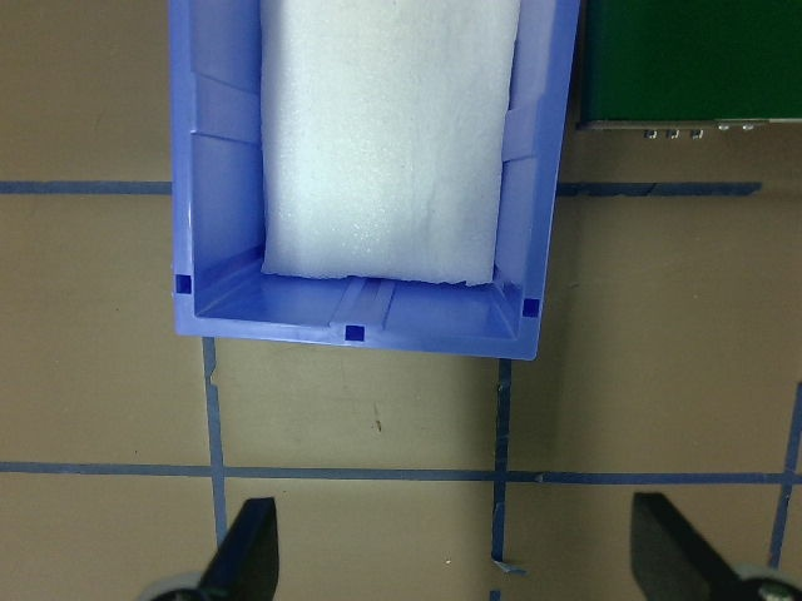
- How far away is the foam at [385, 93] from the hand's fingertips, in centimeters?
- Distance is 29.7 cm.
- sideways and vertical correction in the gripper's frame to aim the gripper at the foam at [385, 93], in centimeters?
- Move 2.7 cm to the left and 16.9 cm up.
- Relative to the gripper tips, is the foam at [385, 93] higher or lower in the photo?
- The foam at [385, 93] is higher in the photo.
